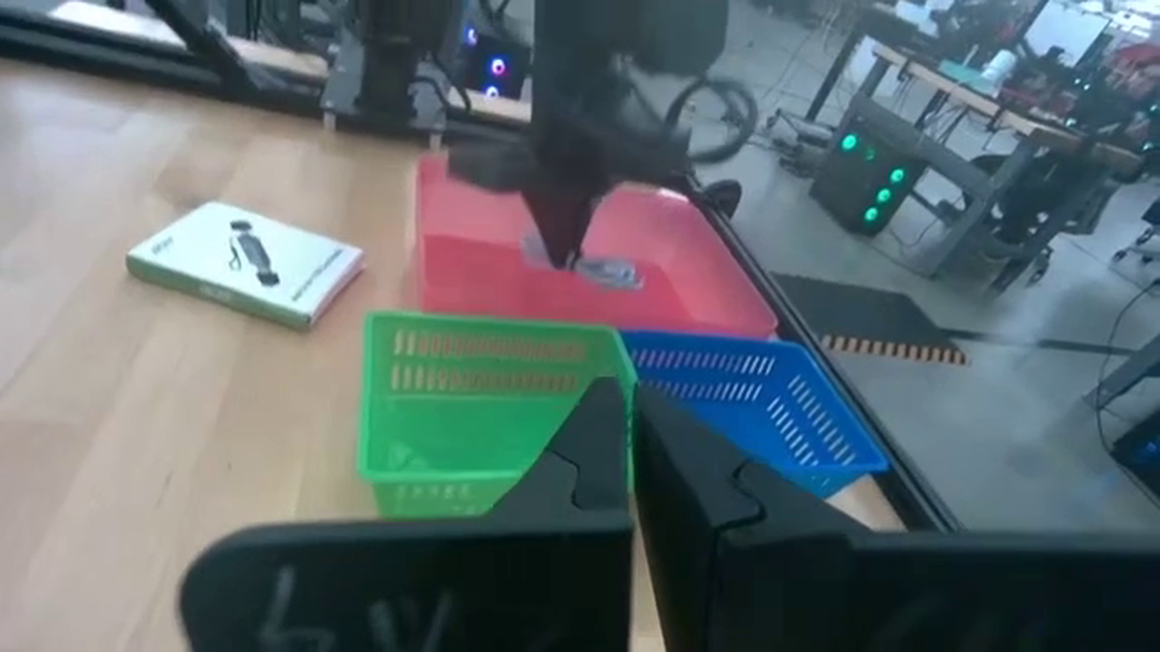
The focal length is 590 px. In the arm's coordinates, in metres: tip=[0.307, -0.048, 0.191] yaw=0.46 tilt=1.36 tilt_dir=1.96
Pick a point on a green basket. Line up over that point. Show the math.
Green basket: pixel (486, 408)
Spot straight below the gripper: below the picture
Error right in the picture ≈ -0.017 m
Error up in the picture ≈ 0.198 m
Picture right, in the arm's axes = (cos(yaw), sin(yaw)) = (cos(0.46), sin(0.46)) = (0.896, 0.444)
Picture up, in the arm's axes = (-sin(yaw), cos(yaw)) = (-0.444, 0.896)
Move = error right × picture right + error up × picture up = -0.017 × (0.896, 0.444) + 0.198 × (-0.444, 0.896) = (-0.103, 0.170) m
New position = tip + move = (0.307, -0.048) + (-0.103, 0.170) = (0.204, 0.122) m
Length of the move = √((-0.103)² + 0.170²) = 0.199 m
Lined up to begin with (within 0.02 m)? 0.199 ≥ 0.02, so no
